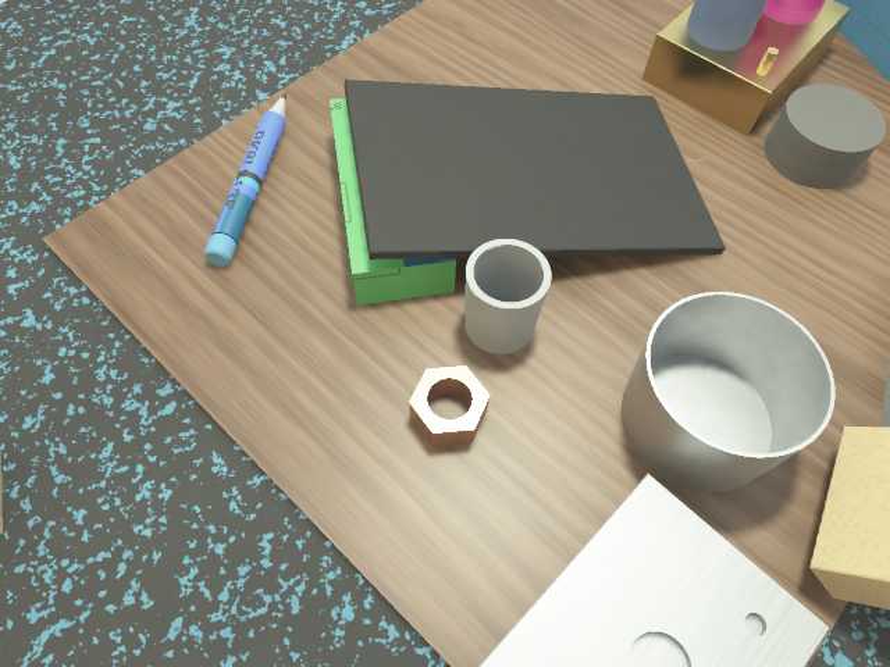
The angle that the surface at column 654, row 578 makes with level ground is 0°.
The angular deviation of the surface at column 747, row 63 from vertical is 90°.
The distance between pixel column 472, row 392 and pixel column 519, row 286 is 5.1cm.
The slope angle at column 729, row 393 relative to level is 0°.
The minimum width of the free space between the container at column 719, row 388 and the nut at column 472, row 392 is 5.0cm.
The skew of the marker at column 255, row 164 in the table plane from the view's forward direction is 7°.
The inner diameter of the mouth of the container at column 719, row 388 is 5.9cm.
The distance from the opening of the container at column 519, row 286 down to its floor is 3.3cm.
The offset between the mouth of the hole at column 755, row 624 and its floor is 0.3cm.
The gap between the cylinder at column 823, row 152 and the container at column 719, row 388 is 11.0cm.
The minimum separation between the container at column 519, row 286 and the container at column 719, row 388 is 3.8cm.
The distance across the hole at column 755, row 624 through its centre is 0.7cm.
